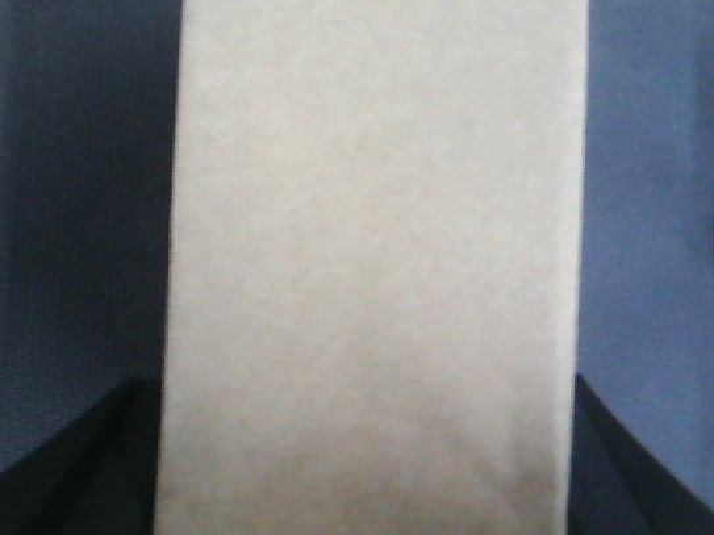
1. Along the viewing direction, how far away is the point at (195, 431) in mm?
Approximately 79 mm.
2. Which is closest to the camera between the point at (499, 263) and the point at (664, 209)?
The point at (499, 263).
3. Could you check if the point at (32, 218) is closer to the camera than 96 mm? Answer yes or no.
No.
4. Okay, how far behind the point at (424, 41) does the point at (606, 176) sit in mm?
Approximately 220 mm.
5. What's the camera depth reading for the point at (529, 214) in mm?
Approximately 82 mm.
6. Determine the distance from the point at (499, 263) to the point at (606, 176). (in mm)
Approximately 244 mm.
